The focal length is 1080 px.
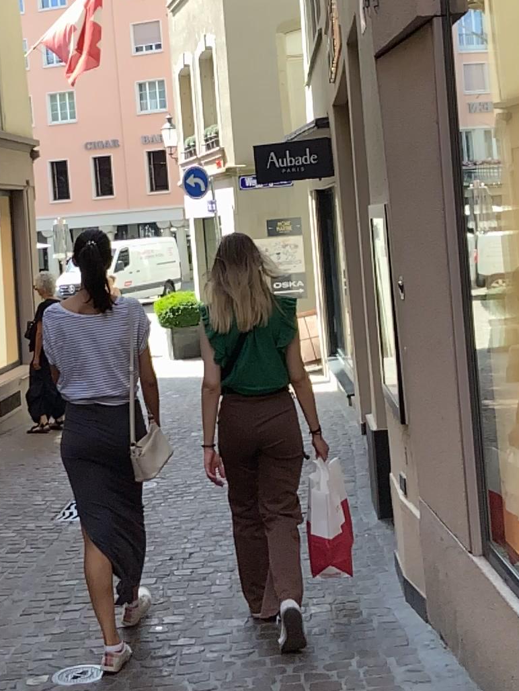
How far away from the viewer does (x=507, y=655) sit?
10.3ft

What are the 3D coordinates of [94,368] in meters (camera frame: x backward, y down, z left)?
(-4.13, 0.09, 0.63)

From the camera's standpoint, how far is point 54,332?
414cm

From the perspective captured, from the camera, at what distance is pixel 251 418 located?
14.1 ft

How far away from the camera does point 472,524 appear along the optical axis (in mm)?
3711

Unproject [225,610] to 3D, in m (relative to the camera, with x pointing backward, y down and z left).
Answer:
(-4.73, 1.12, 0.15)

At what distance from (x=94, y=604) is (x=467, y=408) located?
167cm

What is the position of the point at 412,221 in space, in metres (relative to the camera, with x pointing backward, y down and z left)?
(-3.67, -0.42, -0.52)

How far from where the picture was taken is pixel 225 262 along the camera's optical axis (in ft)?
13.7

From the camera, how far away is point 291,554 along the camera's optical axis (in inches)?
166

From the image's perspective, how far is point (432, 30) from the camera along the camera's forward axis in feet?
11.1

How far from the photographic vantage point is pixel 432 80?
3.40 meters

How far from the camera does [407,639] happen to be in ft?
13.5
